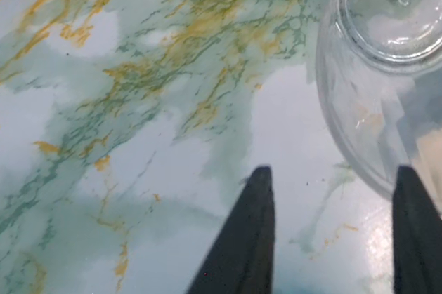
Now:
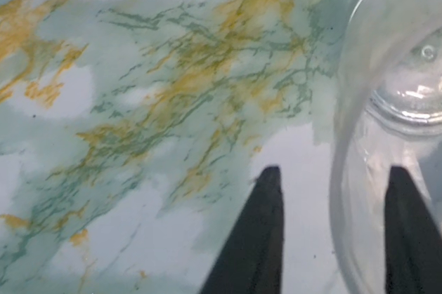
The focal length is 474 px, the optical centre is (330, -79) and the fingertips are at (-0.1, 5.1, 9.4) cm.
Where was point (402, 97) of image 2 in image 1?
[382, 41]
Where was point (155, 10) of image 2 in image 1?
out of view
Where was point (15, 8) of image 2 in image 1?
out of view
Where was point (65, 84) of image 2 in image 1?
[94, 26]
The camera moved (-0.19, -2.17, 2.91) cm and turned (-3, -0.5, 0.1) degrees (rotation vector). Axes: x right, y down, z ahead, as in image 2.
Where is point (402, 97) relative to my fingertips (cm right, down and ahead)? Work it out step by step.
Same point in image 1: (382, 41)
Lens distortion: small
With the camera's turn undone = (382, 41) rotated by (3, 0.5, -0.1) degrees = (386, 15)
Parallax in y = 15 - 97 = -82 px
Pixels from centre = 15 - (-79) = 94 px
Depth = (focal length * move down - pixels from centre * move ahead) / parallax = (474 * (-2.17) - 94 * 2.91) / (-82) = (-1028.58 - 273.54) / (-82) = -1302.12 / (-82) = 15.9 cm
Right of the camera ~ 2.4 cm
Down from the camera ~ 5.6 cm
Offset = (right, down, depth) - fingertips = (2.4, 5.6, 15.9) - (-0.1, 5.1, 9.4) = (2.5, 0.5, 6.5) cm
Between the fingers? no
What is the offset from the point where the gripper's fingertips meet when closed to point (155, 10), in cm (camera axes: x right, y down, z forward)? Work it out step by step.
Same point in image 1: out of view, so can't triangulate
Estimated depth ~ 15.6 cm
Right of the camera = (x - centre x) * depth / focal length = (155 - 330) * 15.6 / 474 = -5.8 cm
Down from the camera = (y - centre y) * depth / focal length = (10 - (-79)) * 15.6 / 474 = 2.9 cm
Offset = (right, down, depth) - fingertips = (-5.8, 2.9, 15.6) - (-0.1, 5.1, 9.4) = (-5.7, -2.2, 6.2) cm
Between the fingers? no
